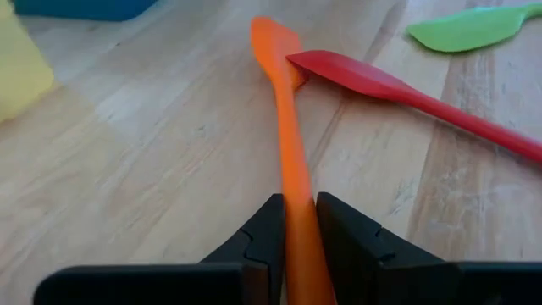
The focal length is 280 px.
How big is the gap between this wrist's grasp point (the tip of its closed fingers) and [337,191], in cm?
1.7

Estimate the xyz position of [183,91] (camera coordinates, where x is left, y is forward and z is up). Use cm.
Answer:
(5.5, 16.9, 4.0)

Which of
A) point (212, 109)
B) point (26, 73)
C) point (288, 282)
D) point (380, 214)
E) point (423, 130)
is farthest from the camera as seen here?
point (26, 73)

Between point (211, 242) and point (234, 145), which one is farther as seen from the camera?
point (234, 145)

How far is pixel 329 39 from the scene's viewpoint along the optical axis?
0.187 m

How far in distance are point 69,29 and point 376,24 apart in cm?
25.3

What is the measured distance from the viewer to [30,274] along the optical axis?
0.361ft

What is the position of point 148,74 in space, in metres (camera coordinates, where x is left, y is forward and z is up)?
(0.083, 0.183, 0.054)

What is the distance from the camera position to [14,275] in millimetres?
111

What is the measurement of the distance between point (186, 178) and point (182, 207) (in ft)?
0.047

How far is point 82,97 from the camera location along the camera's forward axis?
176 mm

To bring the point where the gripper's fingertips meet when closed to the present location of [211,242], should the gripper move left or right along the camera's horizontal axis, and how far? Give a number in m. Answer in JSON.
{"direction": "left", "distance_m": 0.034}

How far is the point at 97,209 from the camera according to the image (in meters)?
0.126

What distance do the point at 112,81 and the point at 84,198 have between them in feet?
0.293

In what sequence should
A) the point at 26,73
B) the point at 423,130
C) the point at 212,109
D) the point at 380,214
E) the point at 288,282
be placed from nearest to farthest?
the point at 288,282 < the point at 380,214 < the point at 423,130 < the point at 212,109 < the point at 26,73

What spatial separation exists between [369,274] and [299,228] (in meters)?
0.032

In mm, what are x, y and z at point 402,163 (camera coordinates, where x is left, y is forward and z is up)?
(-55, 117, -3)

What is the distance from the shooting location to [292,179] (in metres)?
0.105

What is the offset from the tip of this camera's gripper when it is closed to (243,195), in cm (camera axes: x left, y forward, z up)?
(2.3, 0.6, 0.2)

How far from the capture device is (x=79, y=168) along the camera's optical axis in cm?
14.2

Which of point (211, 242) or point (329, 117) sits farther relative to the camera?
point (329, 117)

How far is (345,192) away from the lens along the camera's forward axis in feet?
0.369

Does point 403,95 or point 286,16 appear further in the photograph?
point 286,16

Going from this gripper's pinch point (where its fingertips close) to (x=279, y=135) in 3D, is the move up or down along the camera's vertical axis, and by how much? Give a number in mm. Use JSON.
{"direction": "up", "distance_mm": 28}

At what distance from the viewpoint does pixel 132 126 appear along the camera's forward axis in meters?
0.155

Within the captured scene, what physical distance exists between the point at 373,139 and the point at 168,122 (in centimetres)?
10.8

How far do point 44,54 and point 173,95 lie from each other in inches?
5.18
